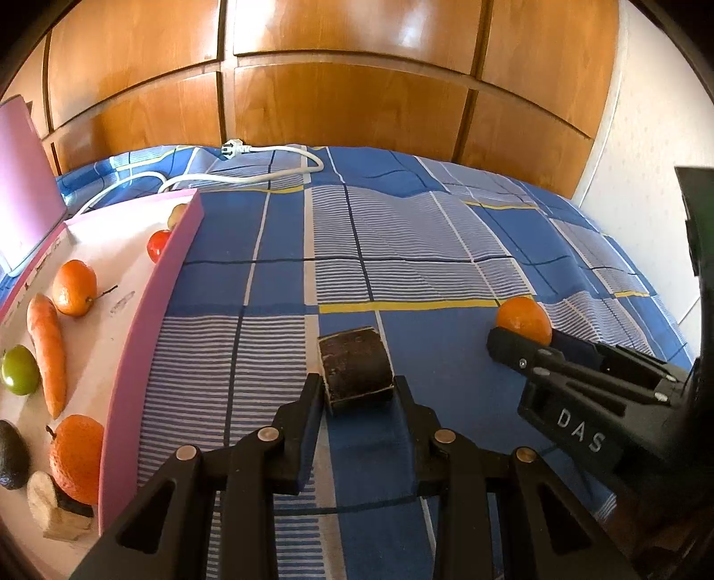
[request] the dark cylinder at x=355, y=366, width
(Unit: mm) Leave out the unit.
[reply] 27
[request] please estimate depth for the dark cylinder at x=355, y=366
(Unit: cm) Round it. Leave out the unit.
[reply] 10
